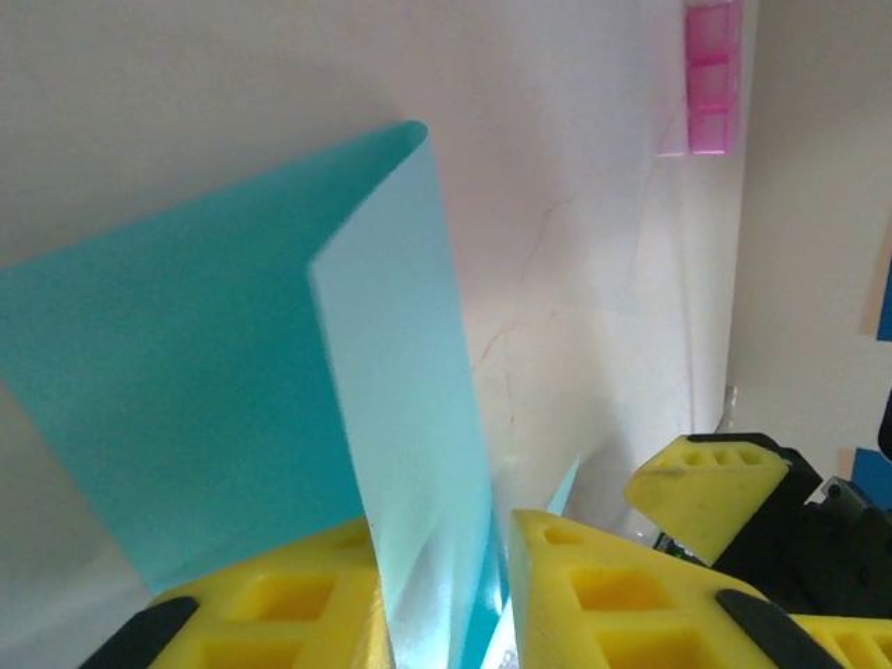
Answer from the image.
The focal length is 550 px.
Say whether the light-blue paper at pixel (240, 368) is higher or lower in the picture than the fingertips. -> Higher.
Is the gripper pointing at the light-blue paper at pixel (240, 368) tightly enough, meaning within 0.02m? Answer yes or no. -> No
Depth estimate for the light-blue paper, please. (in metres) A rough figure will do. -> Around 0.11m.
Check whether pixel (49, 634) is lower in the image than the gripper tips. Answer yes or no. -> Yes.
